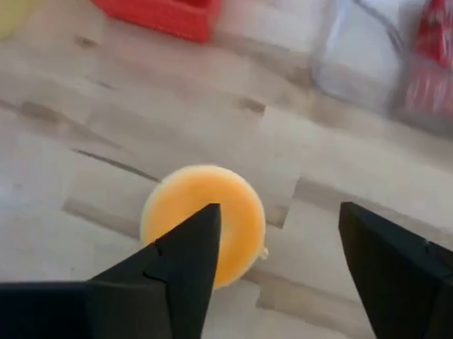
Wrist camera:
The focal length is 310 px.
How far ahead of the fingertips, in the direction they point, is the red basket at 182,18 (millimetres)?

Close to 148 millimetres.

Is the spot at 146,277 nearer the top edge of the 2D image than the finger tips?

No.

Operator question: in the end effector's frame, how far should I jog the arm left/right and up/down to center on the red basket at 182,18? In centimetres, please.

It's 6.6 centimetres to the left and 7.9 centimetres up in the gripper's frame.

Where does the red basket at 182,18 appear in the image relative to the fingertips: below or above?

In the image, the red basket at 182,18 is above the fingertips.

